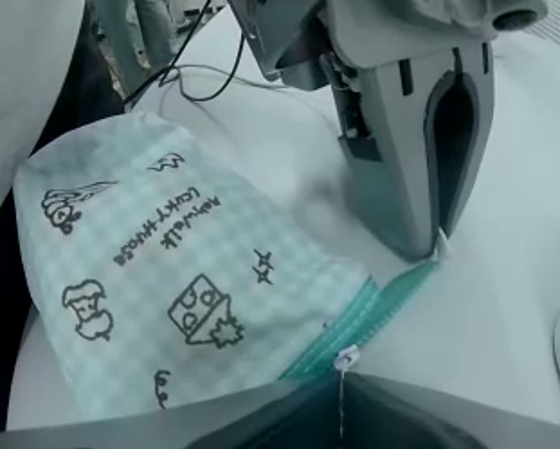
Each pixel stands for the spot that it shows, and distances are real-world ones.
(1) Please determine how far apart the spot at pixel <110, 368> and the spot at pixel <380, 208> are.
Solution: 14cm
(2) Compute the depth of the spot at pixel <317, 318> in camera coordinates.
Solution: 10cm
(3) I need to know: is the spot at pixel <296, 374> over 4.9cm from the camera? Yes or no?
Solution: Yes
